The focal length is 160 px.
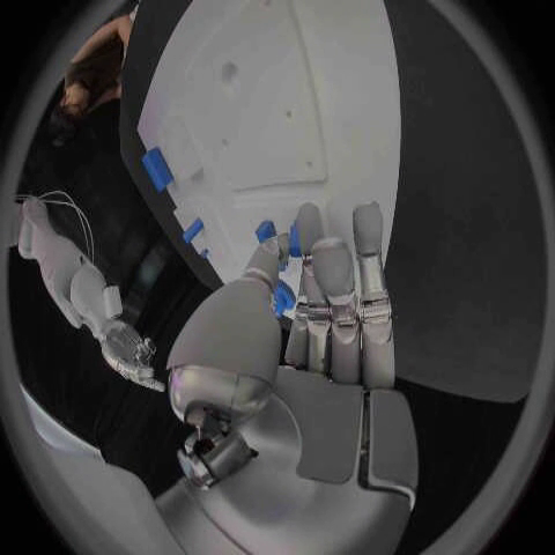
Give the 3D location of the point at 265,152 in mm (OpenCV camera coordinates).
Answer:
(-12, -79, 108)

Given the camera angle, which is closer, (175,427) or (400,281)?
(400,281)

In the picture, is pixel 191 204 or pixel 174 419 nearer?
pixel 191 204

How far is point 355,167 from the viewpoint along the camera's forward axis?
8.9 centimetres

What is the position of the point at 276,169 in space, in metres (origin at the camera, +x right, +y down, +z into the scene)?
(-0.003, -0.069, 0.114)

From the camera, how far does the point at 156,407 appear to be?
0.762m

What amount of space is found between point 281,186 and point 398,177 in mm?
94

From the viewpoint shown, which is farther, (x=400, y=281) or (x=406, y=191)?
(x=400, y=281)

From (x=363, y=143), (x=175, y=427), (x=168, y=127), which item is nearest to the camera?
(x=363, y=143)

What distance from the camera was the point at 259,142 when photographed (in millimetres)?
105

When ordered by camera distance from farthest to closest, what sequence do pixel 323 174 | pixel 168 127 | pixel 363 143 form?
pixel 168 127 → pixel 323 174 → pixel 363 143

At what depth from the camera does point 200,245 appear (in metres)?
0.322

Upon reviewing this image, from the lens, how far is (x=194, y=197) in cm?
22.1

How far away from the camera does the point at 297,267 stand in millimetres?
193

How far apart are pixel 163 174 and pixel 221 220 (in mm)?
133

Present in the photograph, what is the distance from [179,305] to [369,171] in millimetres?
1208

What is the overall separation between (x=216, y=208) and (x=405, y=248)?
23.2cm

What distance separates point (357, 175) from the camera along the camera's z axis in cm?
9.1

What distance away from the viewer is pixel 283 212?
0.472 ft

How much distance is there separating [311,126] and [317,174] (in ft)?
0.089

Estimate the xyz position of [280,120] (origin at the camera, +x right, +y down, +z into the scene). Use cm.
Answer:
(0.0, -8.5, 8.6)

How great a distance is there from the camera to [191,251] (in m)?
0.482

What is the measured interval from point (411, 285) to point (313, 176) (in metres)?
0.124
